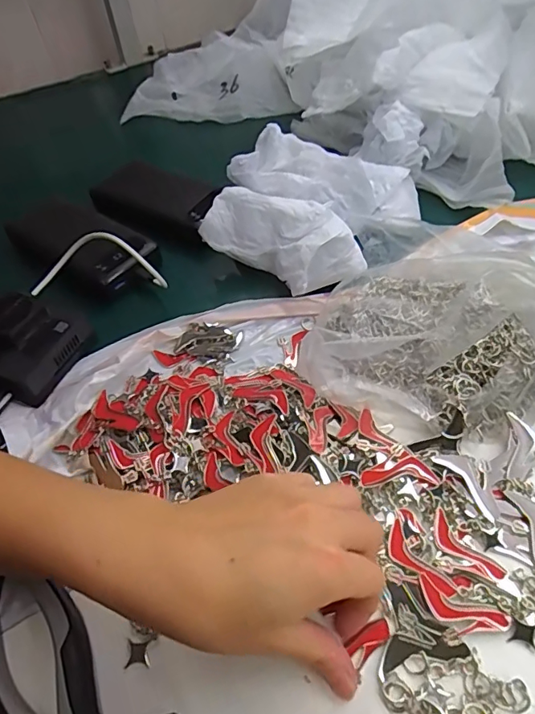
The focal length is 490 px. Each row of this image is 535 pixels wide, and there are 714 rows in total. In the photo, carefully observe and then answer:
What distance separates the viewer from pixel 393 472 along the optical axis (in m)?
0.304

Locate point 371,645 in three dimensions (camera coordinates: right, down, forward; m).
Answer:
(0.054, 0.149, 0.253)

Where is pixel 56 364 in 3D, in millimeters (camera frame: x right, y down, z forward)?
(-162, 6, 375)

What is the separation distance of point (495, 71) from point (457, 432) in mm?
349

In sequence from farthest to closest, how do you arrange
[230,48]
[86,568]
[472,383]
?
[230,48] > [472,383] > [86,568]

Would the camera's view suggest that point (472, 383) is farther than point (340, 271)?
No

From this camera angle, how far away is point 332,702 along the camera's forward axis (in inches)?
9.44

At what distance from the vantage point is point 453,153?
523 millimetres

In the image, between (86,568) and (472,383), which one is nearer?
(86,568)

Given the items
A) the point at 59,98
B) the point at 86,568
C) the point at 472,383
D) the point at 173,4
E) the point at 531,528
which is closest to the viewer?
the point at 86,568

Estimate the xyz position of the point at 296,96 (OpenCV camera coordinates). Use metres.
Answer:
(0.036, -0.331, 0.620)

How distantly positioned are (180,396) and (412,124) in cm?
31.8

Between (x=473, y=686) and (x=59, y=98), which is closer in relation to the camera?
(x=473, y=686)

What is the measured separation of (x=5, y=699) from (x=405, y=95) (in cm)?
51.6

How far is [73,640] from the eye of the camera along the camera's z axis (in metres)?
0.254

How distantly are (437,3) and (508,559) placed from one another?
50.8 cm

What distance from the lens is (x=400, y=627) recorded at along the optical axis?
0.255 meters

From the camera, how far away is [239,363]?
38.0 centimetres

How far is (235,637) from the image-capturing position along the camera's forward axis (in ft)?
0.680

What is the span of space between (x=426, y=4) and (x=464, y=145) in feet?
0.454

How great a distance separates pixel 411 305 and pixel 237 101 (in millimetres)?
434

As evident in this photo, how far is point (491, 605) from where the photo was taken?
256 millimetres

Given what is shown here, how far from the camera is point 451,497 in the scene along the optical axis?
292 millimetres
